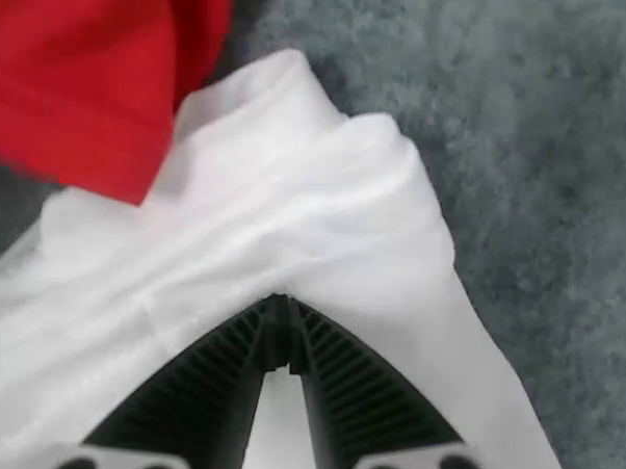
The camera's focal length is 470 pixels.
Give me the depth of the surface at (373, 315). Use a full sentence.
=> In camera coordinates, the surface at (373, 315) has a depth of 132 millimeters.
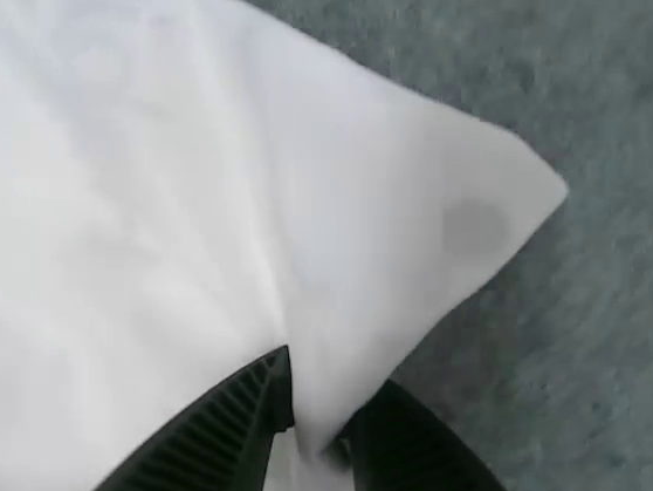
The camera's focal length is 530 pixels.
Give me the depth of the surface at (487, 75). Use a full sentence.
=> In camera coordinates, the surface at (487, 75) has a depth of 192 millimeters.
